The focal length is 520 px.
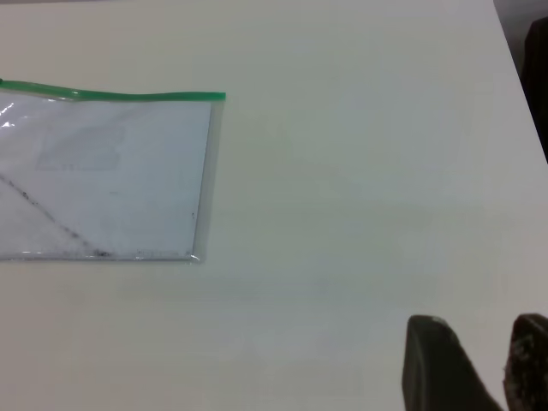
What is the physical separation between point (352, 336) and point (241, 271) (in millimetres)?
125

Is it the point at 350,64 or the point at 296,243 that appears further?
the point at 350,64

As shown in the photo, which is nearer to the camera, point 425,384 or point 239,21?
point 425,384

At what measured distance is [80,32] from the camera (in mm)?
725

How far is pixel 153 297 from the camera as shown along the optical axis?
51.6 cm

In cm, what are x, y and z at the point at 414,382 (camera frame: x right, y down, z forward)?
(3.1, 3.6, 11.1)

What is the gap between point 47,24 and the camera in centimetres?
73.7

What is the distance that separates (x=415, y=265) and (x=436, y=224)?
53 mm

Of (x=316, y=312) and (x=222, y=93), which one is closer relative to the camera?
(x=316, y=312)

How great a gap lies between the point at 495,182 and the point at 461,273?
12.0cm

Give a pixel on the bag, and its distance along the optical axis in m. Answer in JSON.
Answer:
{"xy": [103, 180], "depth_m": 0.589}

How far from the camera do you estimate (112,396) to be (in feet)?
1.535

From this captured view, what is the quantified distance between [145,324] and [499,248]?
356 millimetres

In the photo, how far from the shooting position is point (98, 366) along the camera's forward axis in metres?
0.483

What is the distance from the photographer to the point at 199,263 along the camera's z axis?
0.532 meters

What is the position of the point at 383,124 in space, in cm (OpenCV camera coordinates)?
(13.4, -10.1, 61.6)

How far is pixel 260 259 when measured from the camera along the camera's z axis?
1.745 ft

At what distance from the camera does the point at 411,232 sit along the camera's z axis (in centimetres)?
54.0
